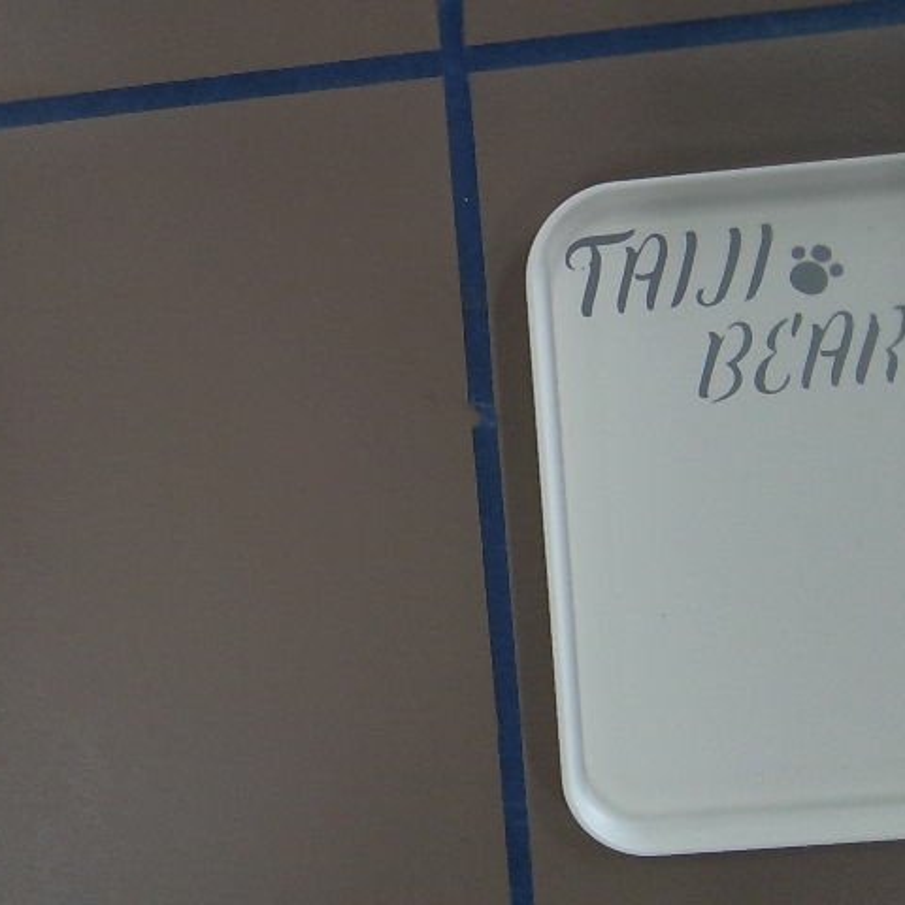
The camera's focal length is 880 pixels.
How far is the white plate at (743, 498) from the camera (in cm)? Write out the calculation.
Physical span ≈ 27.0 cm
Edges: (731, 172), (775, 845)
Span in the image = √((775 - 731)² + (845 - 172)²) = 674 px
Depth = focal length · physical span / span in the image = 880 · 27.0 / 674 = 35.3 cm
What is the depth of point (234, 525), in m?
0.361
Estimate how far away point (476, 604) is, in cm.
35.9
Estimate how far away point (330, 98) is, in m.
0.340
